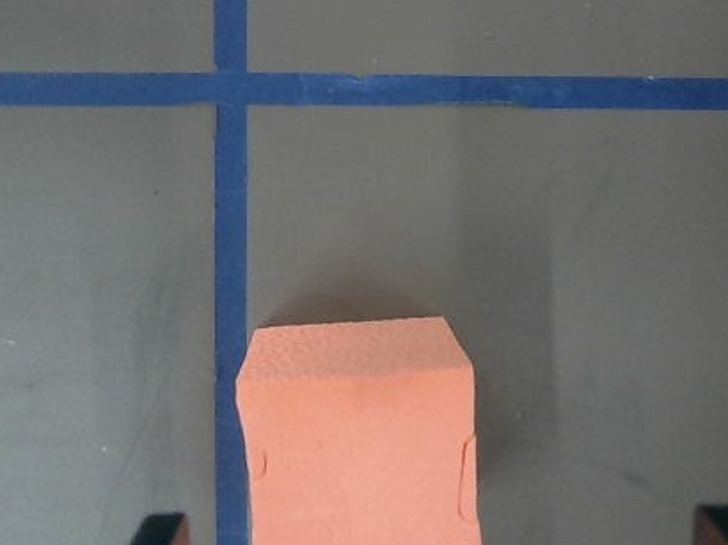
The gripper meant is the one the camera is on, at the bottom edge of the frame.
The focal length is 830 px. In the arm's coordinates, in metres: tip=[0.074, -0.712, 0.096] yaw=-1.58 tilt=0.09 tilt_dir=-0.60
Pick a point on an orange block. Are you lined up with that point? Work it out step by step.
Orange block: pixel (357, 410)
Going straight down, the gripper lands at: (416, 460)
Gap right in the image ≈ -0.014 m
Gap up in the image ≈ 0.013 m
Image right, in the arm's axes = (cos(yaw), sin(yaw)) = (cos(-1.58), sin(-1.58)) = (-0.009, -1.000)
Image up, in the arm's axes = (-sin(yaw), cos(yaw)) = (1.000, -0.009)
Move = gap right · image right + gap up · image up = -0.014 · (-0.009, -1.000) + 0.013 · (1.000, -0.009) = (0.013, 0.014) m
Goal = tip + move = (0.074, -0.712) + (0.013, 0.014) = (0.087, -0.698) m
Distance to move = √(0.013² + 0.014²) = 0.019 m
Lined up (within 0.02 m)? 0.019 < 0.02, so yes
